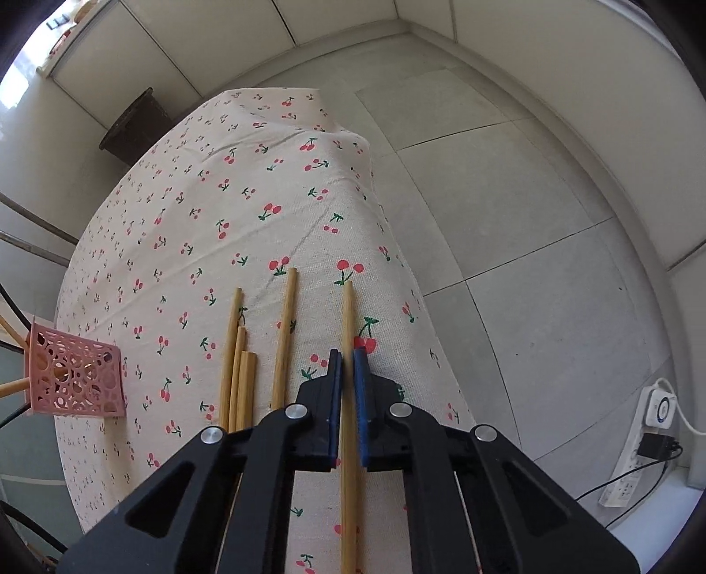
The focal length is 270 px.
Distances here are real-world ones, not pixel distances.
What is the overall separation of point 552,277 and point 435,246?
0.199 meters

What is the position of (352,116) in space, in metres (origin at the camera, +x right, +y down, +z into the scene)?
(0.010, -0.423, 0.558)

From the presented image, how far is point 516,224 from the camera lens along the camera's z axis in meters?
0.375

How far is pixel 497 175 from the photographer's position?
1.341 ft

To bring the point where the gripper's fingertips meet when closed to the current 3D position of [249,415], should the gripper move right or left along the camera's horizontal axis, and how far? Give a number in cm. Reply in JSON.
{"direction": "left", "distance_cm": 5.4}

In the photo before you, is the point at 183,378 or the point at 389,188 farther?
the point at 389,188

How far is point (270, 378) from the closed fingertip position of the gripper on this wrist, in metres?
0.043

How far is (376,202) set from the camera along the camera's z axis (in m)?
0.192

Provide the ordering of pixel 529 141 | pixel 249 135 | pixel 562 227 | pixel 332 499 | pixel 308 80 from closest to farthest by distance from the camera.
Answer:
1. pixel 332 499
2. pixel 249 135
3. pixel 562 227
4. pixel 529 141
5. pixel 308 80

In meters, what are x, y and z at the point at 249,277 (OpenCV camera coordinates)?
(-0.060, -0.009, 0.158)

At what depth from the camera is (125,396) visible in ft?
0.550

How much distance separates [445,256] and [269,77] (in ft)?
3.149

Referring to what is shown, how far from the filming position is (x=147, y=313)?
182 millimetres

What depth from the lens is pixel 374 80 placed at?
1.953ft

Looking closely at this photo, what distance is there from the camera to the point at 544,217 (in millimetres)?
362

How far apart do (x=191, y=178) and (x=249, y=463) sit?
24.0cm

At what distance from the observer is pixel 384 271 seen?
0.141 metres

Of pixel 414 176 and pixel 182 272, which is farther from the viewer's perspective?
pixel 414 176

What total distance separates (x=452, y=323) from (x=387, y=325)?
27.3 centimetres

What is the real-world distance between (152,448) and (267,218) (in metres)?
0.200

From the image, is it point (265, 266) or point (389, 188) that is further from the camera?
point (389, 188)

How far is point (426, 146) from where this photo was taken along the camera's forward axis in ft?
1.539

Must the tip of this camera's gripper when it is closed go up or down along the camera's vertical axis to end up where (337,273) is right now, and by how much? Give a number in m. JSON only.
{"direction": "up", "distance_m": 0.046}

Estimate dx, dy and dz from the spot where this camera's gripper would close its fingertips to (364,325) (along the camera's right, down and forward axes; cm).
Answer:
(0.7, -2.0, 0.0)

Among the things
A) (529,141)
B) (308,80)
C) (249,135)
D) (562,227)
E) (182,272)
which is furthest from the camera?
(308,80)

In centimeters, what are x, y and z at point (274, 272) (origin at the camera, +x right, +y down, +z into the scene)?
(-4.3, -1.1, 15.4)

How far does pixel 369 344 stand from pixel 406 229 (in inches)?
13.31
